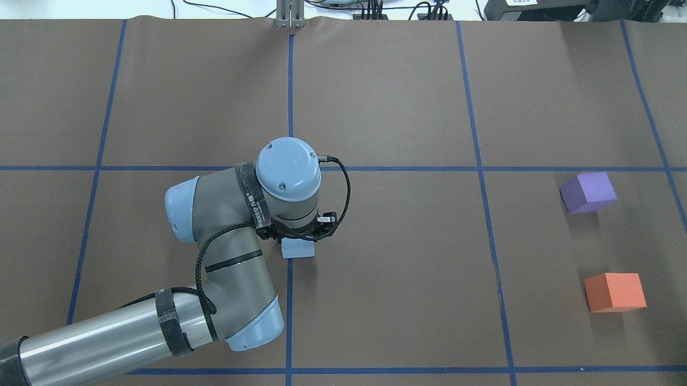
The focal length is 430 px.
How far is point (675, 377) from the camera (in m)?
0.764
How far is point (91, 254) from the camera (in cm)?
82.6
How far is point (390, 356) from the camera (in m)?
0.768
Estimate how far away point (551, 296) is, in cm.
81.4
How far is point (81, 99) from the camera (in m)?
0.947
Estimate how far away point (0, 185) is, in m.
0.875
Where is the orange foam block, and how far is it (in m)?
(607, 292), 0.761 m
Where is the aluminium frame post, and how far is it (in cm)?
(290, 13), 99.1 cm
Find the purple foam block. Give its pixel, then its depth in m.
(585, 192), 0.823 m
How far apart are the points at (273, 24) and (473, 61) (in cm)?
48.0
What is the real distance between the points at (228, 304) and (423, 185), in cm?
54.3
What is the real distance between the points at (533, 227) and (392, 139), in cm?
33.4
